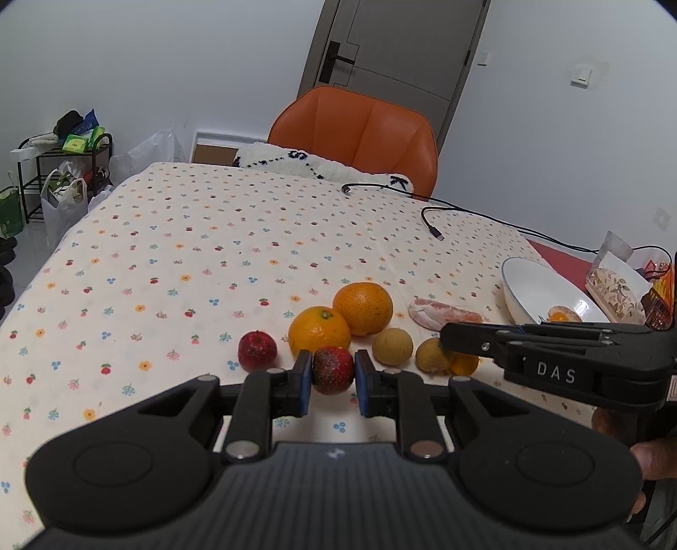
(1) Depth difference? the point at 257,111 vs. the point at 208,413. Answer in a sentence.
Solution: Behind the point at 208,413, at a greater camera distance, sits the point at 257,111, by 1356 millimetres.
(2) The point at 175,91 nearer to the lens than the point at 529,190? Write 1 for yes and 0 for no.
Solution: 0
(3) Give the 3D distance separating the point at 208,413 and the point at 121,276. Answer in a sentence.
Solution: Between the point at 208,413 and the point at 121,276, the distance is 191 millimetres.
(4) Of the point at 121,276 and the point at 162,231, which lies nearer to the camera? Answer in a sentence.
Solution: Looking at the point at 121,276 and the point at 162,231, the camera sits closer to the point at 121,276.
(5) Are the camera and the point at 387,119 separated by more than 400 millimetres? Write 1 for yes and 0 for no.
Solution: 1
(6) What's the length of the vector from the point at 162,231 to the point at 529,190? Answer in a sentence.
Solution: The point at 529,190 lies at a distance from the point at 162,231 of about 1303 millimetres.
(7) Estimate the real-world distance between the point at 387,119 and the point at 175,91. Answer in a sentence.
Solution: Between the point at 387,119 and the point at 175,91, the distance is 1188 millimetres.
